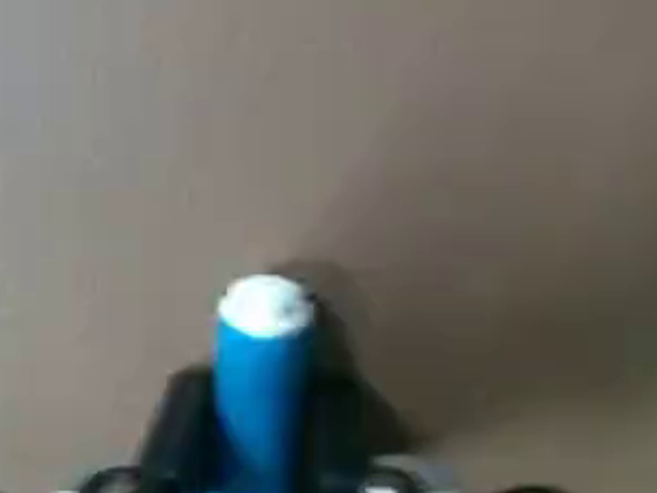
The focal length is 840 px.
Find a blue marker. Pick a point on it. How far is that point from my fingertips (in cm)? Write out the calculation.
Where the fingertips would meet: at (270, 416), depth ≈ 15.6 cm
Blue marker: at (262, 312), depth ≈ 13.5 cm
Forward = object depth - fingertip depth = 13.5 - 15.6 = -2.1 cm
Right of the fingertips ≈ 0.0 cm
Down from the fingertips ≈ -2.4 cm
Distance = sqrt(forward^2 + right^2 + down^2) = sqrt((-2.1)^2 + 0.0^2 + (-2.4)^2) = 3.2 cm
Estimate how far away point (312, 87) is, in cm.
14.0
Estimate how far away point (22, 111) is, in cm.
14.3
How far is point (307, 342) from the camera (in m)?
0.14
